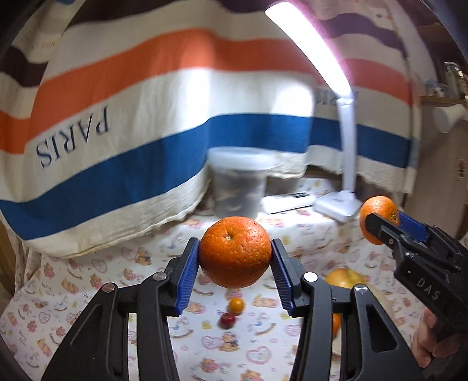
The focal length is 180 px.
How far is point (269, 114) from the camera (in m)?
0.275
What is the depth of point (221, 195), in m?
0.271
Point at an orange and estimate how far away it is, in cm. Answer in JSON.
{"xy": [234, 251], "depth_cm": 10.0}
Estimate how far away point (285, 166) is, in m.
0.301
